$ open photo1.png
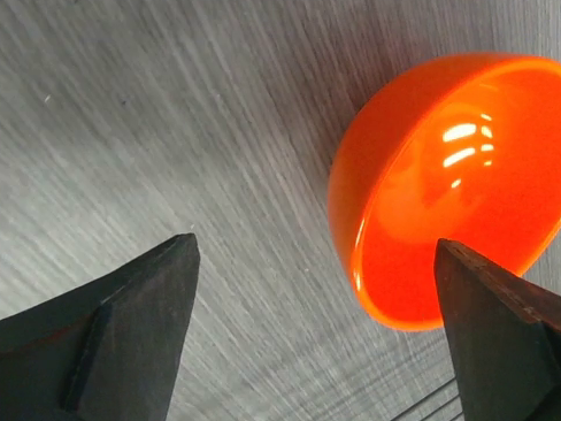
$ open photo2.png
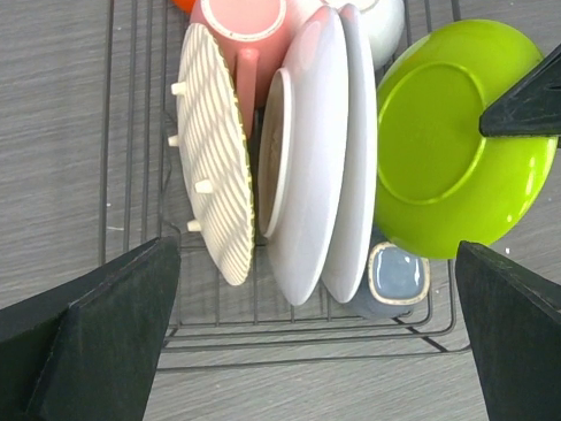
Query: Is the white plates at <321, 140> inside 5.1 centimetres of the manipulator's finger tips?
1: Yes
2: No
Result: 2
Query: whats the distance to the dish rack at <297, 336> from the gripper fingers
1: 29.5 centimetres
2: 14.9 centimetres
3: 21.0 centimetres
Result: 1
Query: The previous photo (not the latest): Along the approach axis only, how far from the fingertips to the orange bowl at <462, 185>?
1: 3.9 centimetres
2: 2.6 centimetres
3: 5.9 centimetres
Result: 3
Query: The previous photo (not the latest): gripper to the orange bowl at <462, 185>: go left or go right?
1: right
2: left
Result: 1
